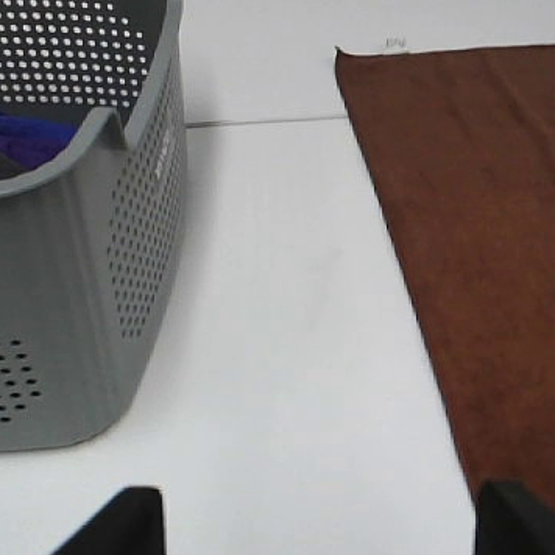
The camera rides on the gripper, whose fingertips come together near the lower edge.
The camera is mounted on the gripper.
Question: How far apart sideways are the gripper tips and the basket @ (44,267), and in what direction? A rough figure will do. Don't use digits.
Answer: twelve centimetres left

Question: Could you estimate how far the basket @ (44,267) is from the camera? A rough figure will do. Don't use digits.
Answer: thirty-five centimetres

